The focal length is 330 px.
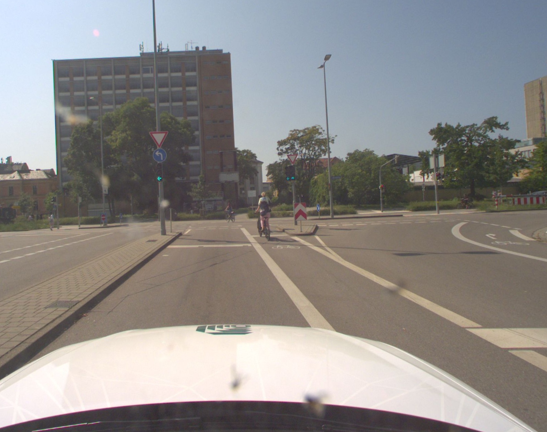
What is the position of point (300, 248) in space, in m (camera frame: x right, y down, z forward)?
(0.73, 0.97, 10.76)

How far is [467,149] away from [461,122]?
461 cm

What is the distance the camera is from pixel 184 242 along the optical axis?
12429mm

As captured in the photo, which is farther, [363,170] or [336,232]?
[363,170]

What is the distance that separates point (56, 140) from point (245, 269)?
83982 millimetres

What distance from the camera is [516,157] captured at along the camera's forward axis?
51.9 m

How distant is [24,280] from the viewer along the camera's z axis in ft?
20.9

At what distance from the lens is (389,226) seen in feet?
56.9

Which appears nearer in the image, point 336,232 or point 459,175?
point 336,232

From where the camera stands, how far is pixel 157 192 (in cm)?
5151

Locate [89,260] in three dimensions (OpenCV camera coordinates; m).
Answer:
(-5.05, 1.22, 8.47)

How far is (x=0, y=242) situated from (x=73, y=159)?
36.7 m

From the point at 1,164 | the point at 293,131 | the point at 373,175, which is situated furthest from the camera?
the point at 293,131

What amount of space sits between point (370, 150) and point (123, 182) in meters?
35.7

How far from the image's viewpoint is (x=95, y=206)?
206 feet

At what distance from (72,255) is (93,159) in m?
45.1

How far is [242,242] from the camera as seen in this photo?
12208mm

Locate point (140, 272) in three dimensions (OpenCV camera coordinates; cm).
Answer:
(-294, 122, 701)

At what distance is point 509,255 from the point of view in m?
9.44

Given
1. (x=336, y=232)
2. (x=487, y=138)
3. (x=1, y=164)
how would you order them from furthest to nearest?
(x=487, y=138), (x=1, y=164), (x=336, y=232)

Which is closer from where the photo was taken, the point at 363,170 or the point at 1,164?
the point at 1,164

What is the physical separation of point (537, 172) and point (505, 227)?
60.3 metres

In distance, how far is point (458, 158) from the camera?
49323 mm
